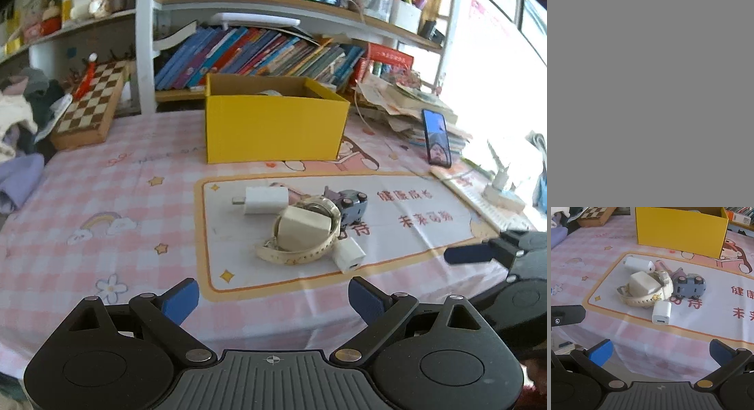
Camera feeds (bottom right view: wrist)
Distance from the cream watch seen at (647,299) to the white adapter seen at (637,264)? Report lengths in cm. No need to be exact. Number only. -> 9
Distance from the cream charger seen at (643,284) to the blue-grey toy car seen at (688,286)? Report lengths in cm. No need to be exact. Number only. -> 8
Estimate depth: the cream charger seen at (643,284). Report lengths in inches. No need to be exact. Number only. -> 9
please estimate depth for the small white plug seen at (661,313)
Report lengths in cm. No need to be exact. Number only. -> 23
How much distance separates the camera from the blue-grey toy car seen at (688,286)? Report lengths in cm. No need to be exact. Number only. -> 26
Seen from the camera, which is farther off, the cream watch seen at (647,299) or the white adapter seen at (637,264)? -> white adapter
